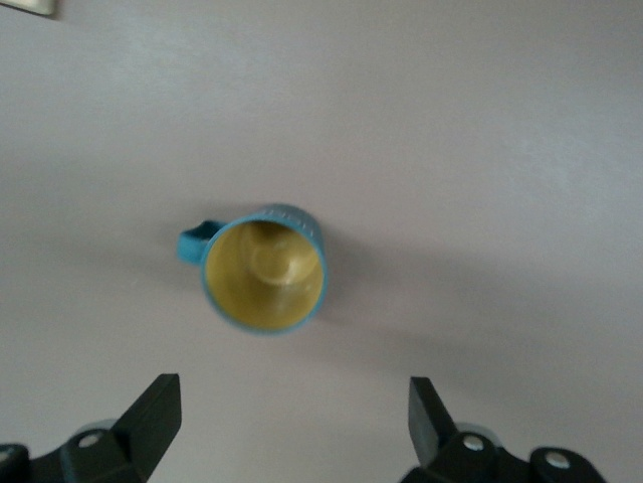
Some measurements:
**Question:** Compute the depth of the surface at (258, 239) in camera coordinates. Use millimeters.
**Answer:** 345

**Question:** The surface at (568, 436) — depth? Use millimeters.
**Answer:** 389

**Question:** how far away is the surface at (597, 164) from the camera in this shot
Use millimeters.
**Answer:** 329

